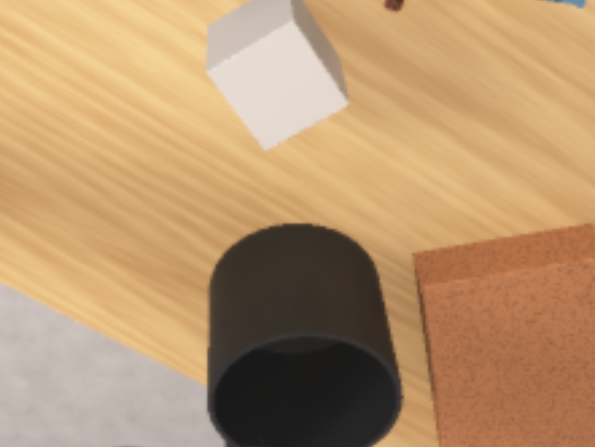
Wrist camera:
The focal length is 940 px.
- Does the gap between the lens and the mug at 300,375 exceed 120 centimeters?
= No
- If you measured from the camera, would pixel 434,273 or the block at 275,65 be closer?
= block at 275,65
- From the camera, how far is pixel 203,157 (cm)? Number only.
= 44.5
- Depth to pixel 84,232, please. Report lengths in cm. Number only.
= 46.7
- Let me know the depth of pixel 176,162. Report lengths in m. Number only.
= 0.446
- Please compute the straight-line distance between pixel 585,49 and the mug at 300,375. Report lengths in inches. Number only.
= 8.6
